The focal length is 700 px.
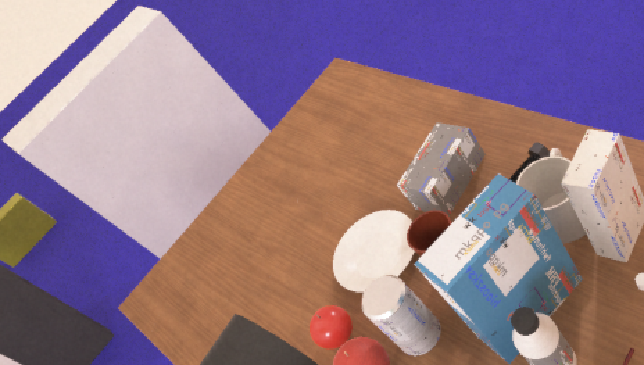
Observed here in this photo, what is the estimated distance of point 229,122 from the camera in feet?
7.945

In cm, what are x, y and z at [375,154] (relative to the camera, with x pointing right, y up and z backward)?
(10.0, 5.1, -128.9)

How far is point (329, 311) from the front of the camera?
1.050 meters

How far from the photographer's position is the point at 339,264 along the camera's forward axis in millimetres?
1151

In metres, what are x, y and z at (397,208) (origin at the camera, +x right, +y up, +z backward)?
(0.129, -0.045, -1.177)

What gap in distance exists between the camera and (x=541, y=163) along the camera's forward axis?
3.156 ft

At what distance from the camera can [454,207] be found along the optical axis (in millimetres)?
1110

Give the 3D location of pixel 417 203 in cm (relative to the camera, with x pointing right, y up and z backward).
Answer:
(15.5, -3.4, -112.6)

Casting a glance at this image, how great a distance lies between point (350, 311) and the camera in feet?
3.614

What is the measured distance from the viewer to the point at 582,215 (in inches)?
33.43

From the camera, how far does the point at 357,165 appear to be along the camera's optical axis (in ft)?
4.258

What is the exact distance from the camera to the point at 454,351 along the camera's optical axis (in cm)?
95.7
